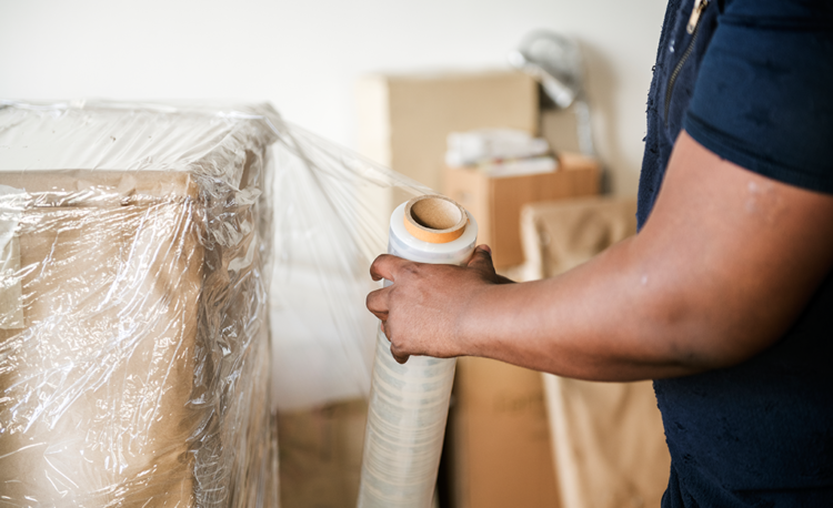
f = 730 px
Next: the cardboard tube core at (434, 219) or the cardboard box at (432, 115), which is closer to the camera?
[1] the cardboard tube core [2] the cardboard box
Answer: [1] the cardboard tube core
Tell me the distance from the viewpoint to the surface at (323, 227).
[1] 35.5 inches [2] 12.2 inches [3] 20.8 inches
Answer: [1] 35.5 inches
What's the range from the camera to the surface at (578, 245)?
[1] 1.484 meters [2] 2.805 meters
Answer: [1] 1.484 meters
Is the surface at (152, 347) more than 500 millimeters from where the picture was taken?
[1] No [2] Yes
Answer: [2] Yes
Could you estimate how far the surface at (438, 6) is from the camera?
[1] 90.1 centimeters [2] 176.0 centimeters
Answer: [2] 176.0 centimeters
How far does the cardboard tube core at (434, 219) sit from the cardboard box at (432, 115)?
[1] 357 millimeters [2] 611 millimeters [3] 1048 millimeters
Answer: [3] 1048 millimeters
